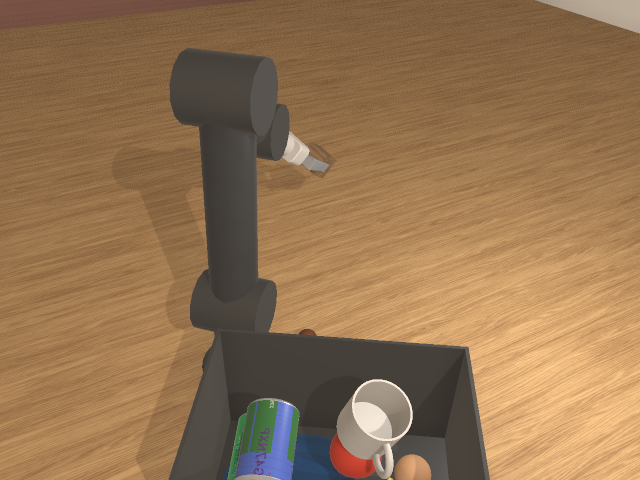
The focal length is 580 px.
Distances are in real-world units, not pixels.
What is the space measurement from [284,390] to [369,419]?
0.171 m

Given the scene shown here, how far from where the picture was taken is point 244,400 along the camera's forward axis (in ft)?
3.206

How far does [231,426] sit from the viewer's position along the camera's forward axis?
39.46 inches

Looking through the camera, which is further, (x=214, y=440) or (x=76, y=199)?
(x=76, y=199)

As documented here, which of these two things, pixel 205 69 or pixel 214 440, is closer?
pixel 205 69

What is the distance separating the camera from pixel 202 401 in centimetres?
80.4

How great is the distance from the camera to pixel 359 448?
0.787 meters

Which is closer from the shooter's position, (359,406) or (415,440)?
(359,406)

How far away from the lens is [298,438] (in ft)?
3.203

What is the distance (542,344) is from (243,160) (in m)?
0.732

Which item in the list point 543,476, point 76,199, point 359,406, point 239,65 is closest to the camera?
point 239,65

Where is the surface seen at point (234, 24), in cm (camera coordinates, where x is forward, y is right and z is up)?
(293.0, -43.1, 108.7)

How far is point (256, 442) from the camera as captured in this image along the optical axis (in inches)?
29.93

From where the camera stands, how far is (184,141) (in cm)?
187.7

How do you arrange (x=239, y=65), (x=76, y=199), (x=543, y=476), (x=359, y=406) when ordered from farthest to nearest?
(x=76, y=199) → (x=543, y=476) → (x=359, y=406) → (x=239, y=65)

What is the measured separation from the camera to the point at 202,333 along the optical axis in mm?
1185

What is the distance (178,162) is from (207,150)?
98.6 cm

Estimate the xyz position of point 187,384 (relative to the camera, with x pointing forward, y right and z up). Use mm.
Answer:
(1078, -246, -268)

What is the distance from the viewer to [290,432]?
78.2 centimetres

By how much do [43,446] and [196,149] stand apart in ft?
3.518

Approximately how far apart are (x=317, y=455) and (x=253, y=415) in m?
0.208

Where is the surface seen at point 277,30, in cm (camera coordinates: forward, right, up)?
(285.9, -20.9, 103.1)

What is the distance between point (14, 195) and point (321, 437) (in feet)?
3.760
